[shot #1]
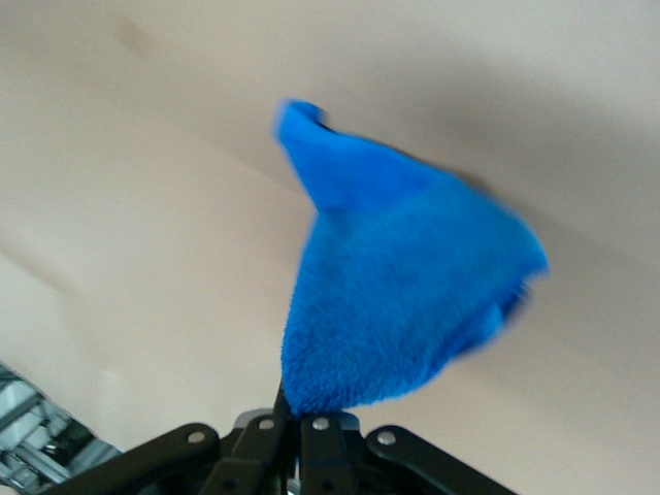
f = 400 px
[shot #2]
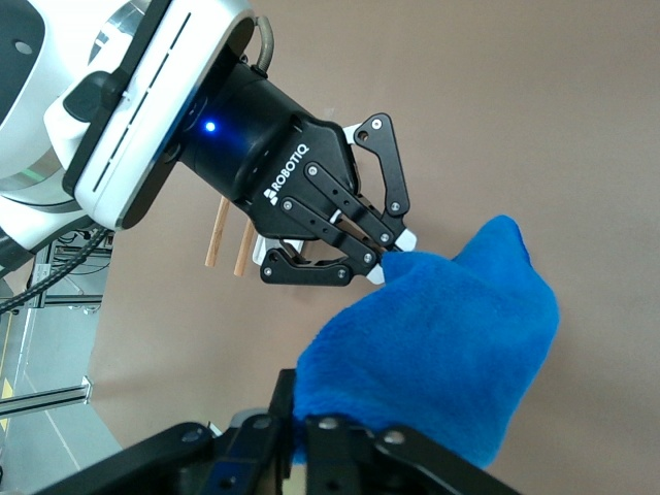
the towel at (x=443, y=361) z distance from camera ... 7.0 inches.
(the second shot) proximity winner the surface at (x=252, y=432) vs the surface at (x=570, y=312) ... The surface at (x=252, y=432).
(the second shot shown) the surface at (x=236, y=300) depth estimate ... 31.3 inches.
